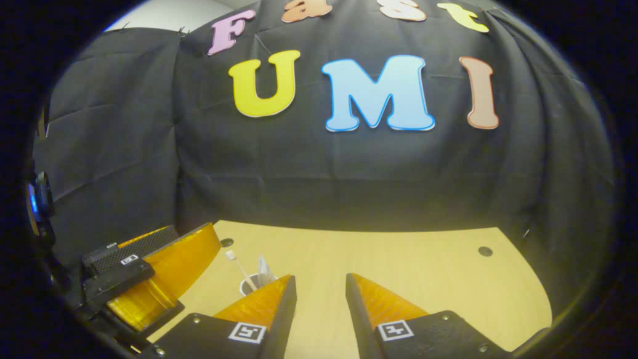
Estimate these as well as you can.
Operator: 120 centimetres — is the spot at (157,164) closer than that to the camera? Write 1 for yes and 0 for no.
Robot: 1
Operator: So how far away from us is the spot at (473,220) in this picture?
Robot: Somewhere near 52.1 centimetres.
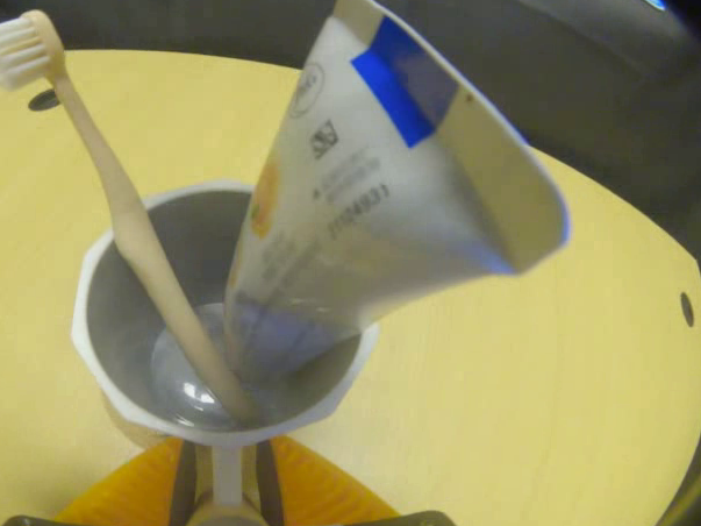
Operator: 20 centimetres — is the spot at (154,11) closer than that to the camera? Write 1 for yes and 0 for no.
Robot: 0
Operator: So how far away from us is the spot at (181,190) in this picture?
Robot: Somewhere near 10.3 centimetres.
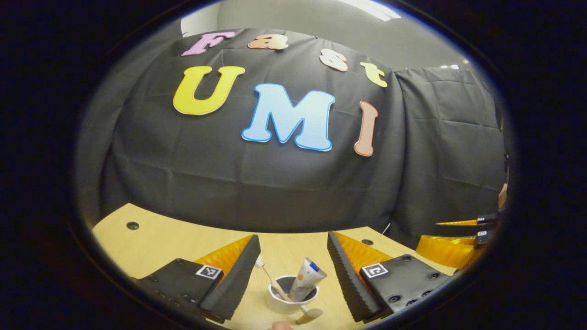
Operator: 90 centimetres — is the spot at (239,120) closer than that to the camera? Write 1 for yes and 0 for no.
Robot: 1
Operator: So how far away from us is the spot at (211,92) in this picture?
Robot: Somewhere near 52.7 centimetres.
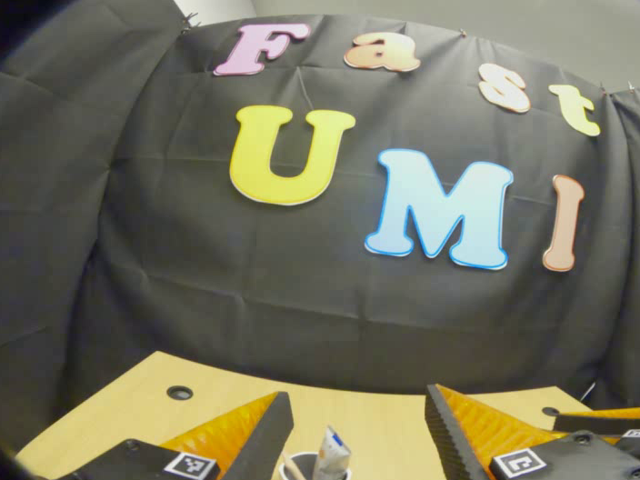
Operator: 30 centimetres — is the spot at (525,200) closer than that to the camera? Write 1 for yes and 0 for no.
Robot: 0
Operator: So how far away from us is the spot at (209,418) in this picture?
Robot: Somewhere near 46.2 centimetres.
